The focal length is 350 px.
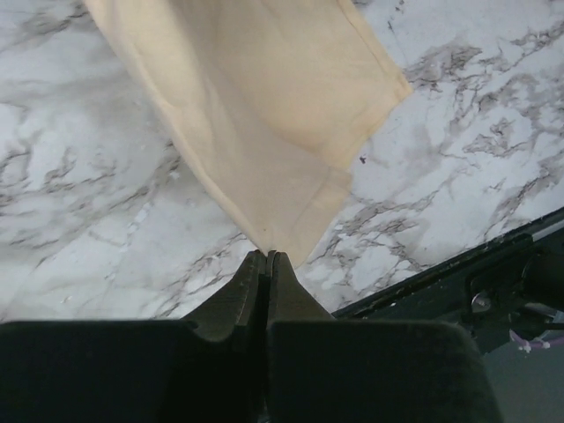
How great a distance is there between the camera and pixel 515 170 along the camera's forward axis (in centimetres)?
39.5

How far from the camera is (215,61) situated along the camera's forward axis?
0.267 m

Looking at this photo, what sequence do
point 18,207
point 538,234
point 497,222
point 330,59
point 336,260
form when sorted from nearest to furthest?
1. point 18,207
2. point 330,59
3. point 336,260
4. point 497,222
5. point 538,234

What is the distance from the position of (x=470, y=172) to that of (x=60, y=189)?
15.29 inches

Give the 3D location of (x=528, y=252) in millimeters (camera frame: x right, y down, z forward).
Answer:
(296, 45, 416)

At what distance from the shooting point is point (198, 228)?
291 mm

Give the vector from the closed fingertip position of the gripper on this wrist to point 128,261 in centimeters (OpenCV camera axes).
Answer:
(-12.0, 1.8, 12.9)

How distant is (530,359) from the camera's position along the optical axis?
18.19 inches

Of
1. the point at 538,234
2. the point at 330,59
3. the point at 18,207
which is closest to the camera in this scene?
the point at 18,207

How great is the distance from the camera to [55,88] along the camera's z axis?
240mm

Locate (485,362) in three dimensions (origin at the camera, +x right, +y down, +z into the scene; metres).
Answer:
(0.254, 0.186, 0.434)

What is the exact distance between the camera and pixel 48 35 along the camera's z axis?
23.4 centimetres

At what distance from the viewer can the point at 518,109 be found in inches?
14.94

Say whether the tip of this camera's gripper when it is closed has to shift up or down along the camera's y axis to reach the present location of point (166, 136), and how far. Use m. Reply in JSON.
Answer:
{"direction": "up", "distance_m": 0.081}

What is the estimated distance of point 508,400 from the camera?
0.463 m

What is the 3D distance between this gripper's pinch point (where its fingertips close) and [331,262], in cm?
19.9

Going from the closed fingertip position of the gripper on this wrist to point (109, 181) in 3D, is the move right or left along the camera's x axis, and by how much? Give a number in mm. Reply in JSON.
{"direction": "left", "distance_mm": 127}

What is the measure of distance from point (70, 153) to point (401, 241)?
309 mm

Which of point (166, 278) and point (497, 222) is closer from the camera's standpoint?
point (166, 278)

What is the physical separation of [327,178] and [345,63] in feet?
0.336

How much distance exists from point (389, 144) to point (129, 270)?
0.854 feet

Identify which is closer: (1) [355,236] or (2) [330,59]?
(2) [330,59]

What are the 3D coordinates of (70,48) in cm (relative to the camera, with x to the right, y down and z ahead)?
(-15.0, -11.7, 23.9)

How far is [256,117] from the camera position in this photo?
289 millimetres

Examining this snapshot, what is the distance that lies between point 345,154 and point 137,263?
0.670 ft

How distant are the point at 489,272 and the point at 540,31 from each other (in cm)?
27.0

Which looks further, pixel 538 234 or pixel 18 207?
pixel 538 234
